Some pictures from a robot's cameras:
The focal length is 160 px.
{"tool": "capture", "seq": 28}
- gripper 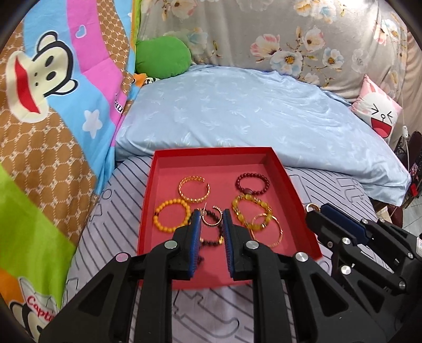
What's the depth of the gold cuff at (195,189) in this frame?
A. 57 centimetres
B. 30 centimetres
B

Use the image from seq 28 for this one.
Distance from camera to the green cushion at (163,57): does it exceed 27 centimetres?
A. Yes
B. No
A

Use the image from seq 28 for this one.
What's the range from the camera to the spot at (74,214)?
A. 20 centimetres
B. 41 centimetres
A

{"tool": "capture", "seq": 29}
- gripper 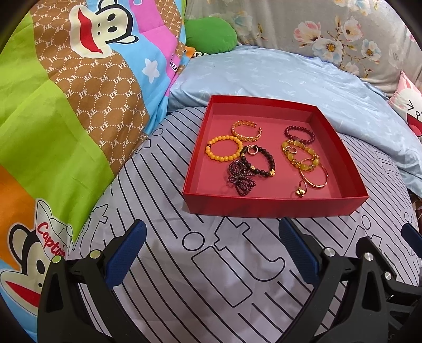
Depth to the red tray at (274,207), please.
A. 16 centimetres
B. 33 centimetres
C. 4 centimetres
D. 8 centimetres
A

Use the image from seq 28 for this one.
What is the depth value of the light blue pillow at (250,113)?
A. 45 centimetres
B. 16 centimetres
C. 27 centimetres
A

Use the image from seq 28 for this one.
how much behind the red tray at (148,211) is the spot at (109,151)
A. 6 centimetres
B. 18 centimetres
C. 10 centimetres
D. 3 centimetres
C

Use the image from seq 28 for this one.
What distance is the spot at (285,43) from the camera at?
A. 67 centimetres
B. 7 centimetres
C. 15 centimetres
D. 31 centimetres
A

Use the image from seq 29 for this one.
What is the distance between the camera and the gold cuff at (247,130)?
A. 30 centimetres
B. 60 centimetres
A

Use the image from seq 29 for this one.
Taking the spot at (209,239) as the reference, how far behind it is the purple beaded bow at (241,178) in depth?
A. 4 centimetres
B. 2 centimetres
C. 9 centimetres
A

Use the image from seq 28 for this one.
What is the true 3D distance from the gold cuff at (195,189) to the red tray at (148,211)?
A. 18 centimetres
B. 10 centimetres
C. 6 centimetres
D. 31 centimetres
B

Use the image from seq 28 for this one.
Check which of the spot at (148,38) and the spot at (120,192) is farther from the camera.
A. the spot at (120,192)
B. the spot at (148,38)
B

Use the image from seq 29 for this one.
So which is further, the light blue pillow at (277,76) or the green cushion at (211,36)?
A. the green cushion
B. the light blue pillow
A

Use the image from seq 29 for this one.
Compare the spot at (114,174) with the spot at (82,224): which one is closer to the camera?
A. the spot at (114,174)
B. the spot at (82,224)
B

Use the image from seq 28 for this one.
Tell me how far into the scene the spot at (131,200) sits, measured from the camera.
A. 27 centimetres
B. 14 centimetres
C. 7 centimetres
A

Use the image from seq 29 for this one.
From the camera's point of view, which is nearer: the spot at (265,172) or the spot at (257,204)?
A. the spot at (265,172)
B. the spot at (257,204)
B

